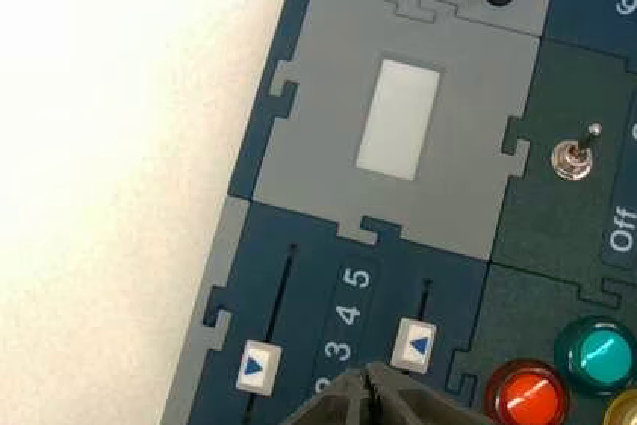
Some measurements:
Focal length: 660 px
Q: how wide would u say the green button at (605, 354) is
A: 2.2 cm
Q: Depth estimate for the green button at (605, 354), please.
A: 24.8 cm
